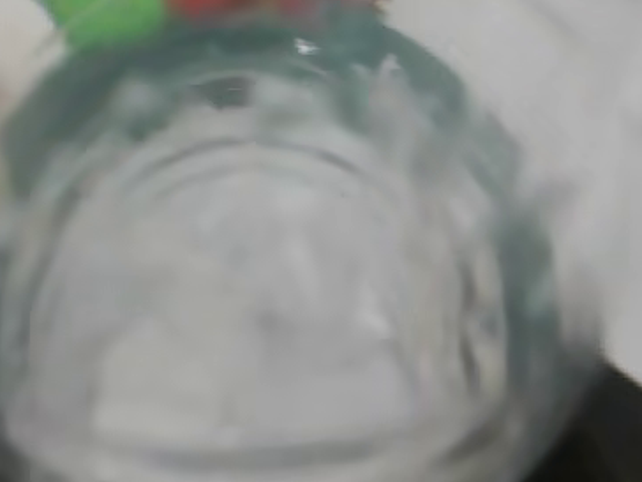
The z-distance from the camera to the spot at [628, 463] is 7.5 cm.
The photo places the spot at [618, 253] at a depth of 27.6 cm.
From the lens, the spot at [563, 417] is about 8.2 cm away.
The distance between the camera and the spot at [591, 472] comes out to 7.4 cm.
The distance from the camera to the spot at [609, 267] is 27.2 cm.
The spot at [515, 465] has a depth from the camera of 8.5 cm.
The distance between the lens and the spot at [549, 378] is 9.0 cm.
